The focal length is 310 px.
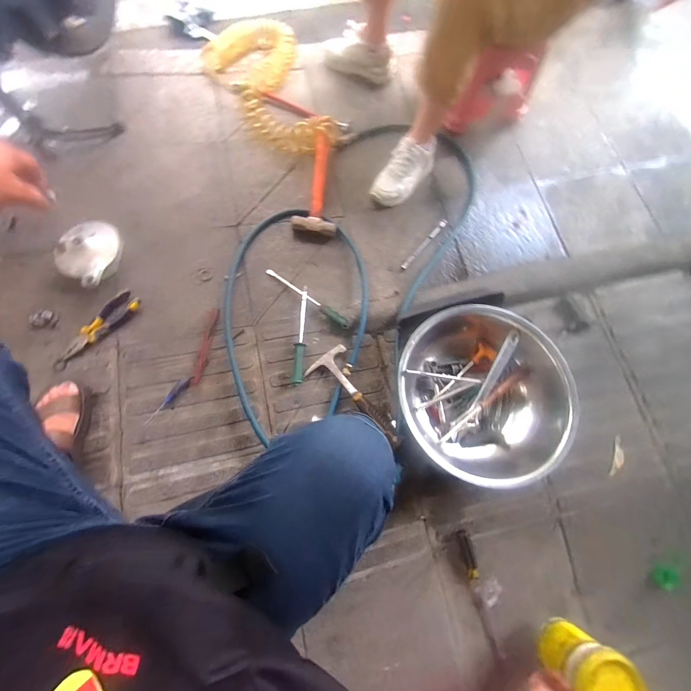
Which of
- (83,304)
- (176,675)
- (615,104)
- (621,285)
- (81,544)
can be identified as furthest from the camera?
(615,104)

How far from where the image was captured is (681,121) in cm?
95.0

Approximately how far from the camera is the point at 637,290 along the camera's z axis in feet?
2.654

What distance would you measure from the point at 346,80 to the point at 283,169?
1.435ft

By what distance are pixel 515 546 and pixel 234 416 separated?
68.8 cm

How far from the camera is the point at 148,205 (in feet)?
2.698

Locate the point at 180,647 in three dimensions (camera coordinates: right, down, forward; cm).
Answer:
(-10.6, 19.5, 19.9)

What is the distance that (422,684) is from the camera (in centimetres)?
60.6

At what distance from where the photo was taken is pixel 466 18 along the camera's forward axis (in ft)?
1.875

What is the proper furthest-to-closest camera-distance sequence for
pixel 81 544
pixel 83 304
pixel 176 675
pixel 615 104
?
1. pixel 615 104
2. pixel 83 304
3. pixel 81 544
4. pixel 176 675

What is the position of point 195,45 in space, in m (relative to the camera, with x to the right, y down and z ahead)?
(-0.496, -0.992, 1.022)

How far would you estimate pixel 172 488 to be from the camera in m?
0.624

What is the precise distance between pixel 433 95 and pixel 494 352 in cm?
59.9

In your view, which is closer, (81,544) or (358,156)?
(81,544)

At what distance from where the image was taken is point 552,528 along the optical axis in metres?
0.695

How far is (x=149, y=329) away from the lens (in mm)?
712

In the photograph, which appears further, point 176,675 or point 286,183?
point 286,183

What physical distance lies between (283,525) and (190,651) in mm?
117

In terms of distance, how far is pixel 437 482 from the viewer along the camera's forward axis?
709 millimetres

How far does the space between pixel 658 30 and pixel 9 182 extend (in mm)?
1910

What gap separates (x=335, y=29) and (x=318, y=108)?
12.05 inches

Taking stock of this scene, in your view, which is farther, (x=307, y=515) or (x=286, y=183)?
(x=286, y=183)

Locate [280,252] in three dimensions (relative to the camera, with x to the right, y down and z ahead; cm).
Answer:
(-17.7, -25.2, 83.6)
